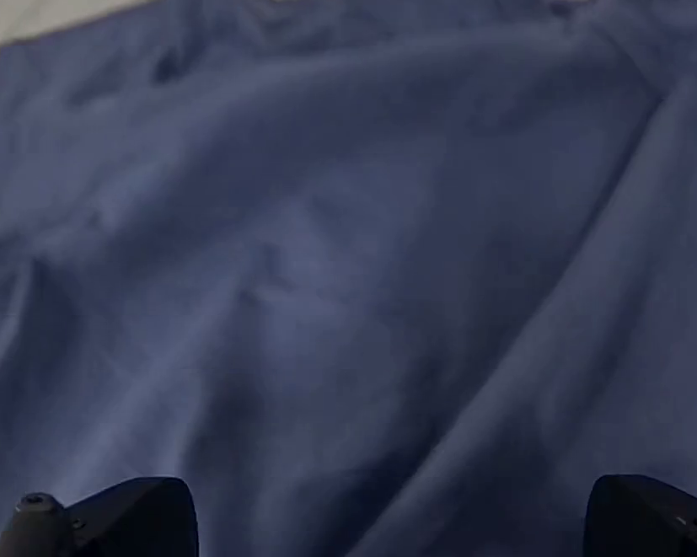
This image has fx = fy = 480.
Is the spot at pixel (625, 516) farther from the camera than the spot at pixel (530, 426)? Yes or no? No.
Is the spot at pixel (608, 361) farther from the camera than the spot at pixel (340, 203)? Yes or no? No.
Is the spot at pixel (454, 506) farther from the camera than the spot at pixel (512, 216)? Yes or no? No.
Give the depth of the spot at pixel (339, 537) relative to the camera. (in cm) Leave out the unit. 13.9
